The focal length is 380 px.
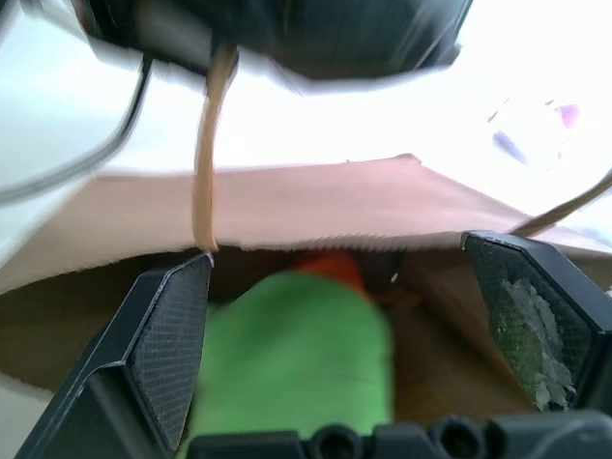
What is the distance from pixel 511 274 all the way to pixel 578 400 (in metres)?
0.026

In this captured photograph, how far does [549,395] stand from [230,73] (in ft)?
0.329

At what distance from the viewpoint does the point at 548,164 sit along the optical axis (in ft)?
1.549

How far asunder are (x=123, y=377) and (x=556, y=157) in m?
0.554

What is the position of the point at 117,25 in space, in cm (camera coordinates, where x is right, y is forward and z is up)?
(-4.5, 8.9, 4.9)

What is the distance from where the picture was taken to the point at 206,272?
102mm

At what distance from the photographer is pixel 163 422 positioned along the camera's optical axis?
6.7cm

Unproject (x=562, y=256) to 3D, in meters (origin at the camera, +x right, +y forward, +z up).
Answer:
(0.051, 0.076, -0.005)

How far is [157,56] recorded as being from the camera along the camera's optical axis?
0.093m

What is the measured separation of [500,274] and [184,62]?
0.296 ft

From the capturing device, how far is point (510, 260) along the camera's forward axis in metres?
0.081

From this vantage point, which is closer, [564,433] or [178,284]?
[564,433]

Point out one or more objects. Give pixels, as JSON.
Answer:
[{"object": "orange plush toy", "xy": [331, 268]}]

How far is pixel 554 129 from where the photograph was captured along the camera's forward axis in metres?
0.484

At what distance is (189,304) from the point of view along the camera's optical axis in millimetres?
85

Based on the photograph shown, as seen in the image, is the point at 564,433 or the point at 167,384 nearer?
the point at 564,433

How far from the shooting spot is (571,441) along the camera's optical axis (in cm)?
4.7
